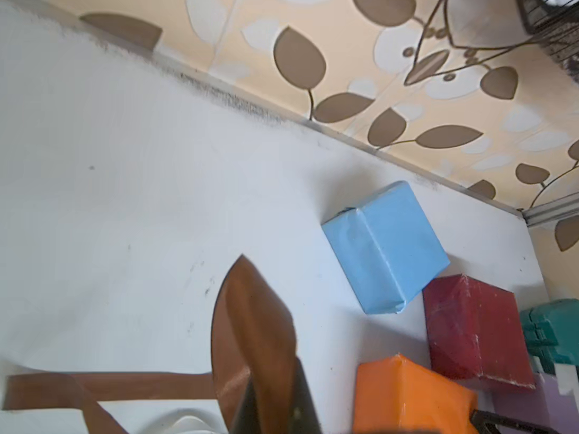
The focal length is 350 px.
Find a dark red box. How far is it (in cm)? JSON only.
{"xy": [474, 329], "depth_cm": 49.4}
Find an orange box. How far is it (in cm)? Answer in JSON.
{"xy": [403, 397], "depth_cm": 38.4}
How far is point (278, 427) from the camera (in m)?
0.07
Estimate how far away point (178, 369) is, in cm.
35.6
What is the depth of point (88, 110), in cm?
41.5
